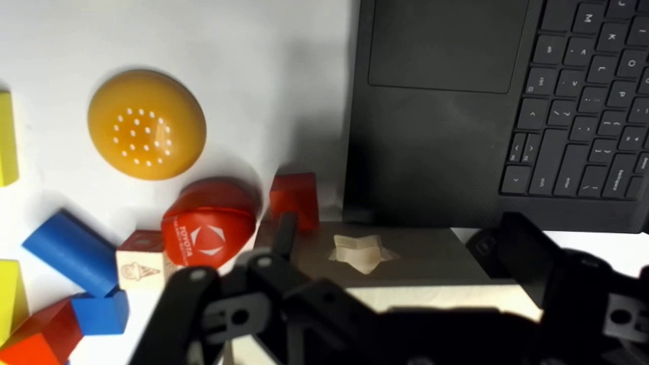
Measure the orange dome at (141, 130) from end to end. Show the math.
Real size ~ 6.7 cm
Endpoints: (114, 168), (178, 82)
Apparent size = sqrt((178 - 114)**2 + (168 - 82)**2) = 107 px
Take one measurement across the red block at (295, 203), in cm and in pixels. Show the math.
Real size ~ 3.1 cm
Endpoints: (269, 206), (318, 202)
Apparent size = sqrt((318 - 269)**2 + (206 - 202)**2) = 49 px
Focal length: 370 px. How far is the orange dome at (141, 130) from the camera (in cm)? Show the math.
Depth = focal length * real size / apparent size = 370 * 6.7 / 107 = 23.2 cm
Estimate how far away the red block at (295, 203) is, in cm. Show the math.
Depth = focal length * real size / apparent size = 370 * 3.1 / 49 = 23.4 cm
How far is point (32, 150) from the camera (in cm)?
24.1
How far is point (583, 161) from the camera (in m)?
0.255
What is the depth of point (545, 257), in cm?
12.6
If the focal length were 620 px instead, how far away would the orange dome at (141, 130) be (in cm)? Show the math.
Depth = focal length * real size / apparent size = 620 * 6.7 / 107 = 38.8 cm
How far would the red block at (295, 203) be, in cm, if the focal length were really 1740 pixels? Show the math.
Depth = focal length * real size / apparent size = 1740 * 3.1 / 49 = 110.1 cm
